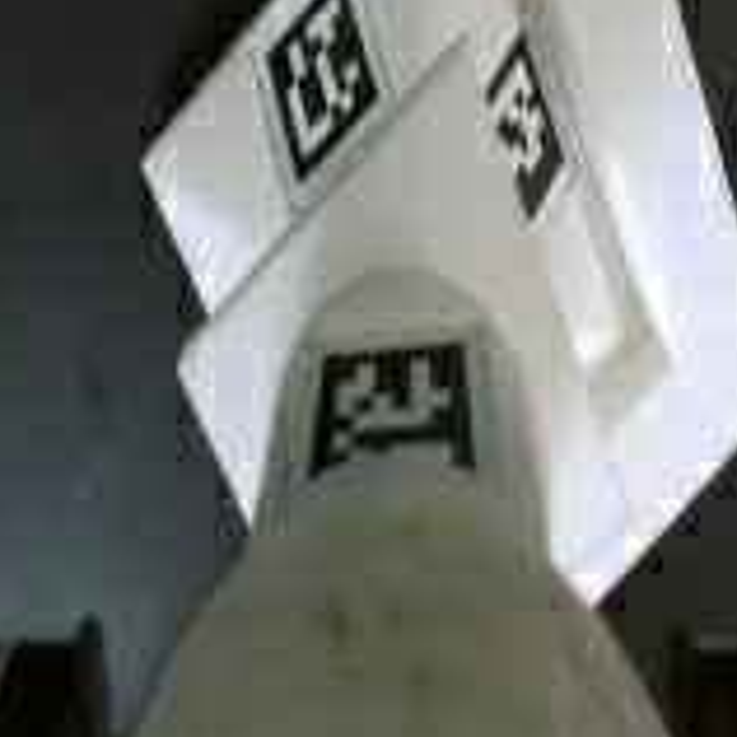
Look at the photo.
- Do you think point (534, 184) or point (660, 543) is closer to the camera?
- point (534, 184)
- Estimate depth: point (170, 576).
- 0.198 m
- Guess how far point (230, 524) is from the lens.
- 0.196 m
- Depth reading at point (338, 123)?
- 0.154 m
